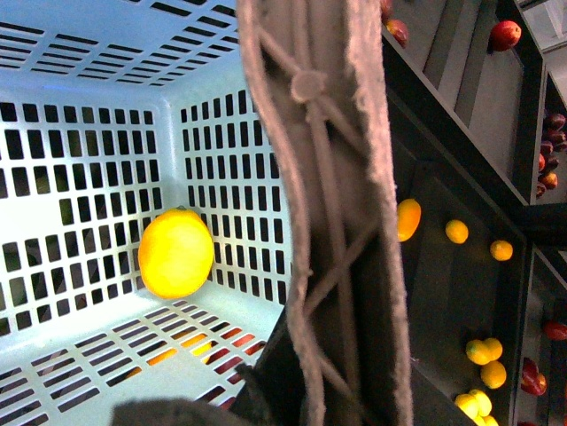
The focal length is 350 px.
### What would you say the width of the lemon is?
6.3 centimetres

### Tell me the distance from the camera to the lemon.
29.6 centimetres

